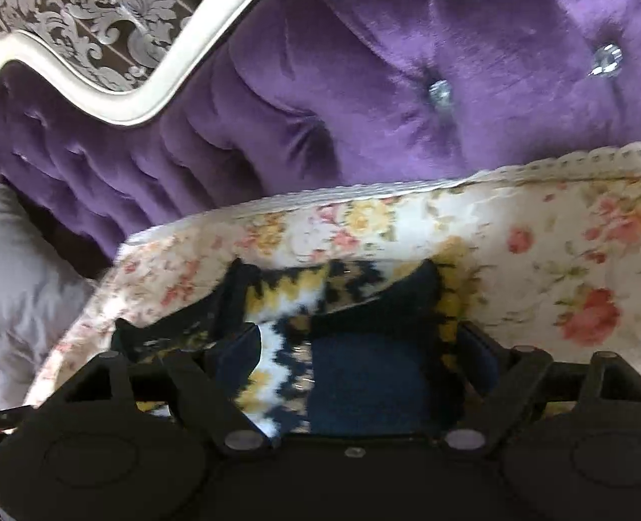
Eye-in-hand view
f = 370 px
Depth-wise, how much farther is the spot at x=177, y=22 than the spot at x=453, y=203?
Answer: 112 millimeters
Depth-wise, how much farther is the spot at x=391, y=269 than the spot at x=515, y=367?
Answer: 101 millimeters
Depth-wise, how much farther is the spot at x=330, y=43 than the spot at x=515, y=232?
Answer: 31 millimeters
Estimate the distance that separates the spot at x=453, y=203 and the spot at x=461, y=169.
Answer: 25 millimeters
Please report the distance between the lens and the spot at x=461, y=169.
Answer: 189 millimeters
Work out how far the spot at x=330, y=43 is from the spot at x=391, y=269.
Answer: 128 millimeters
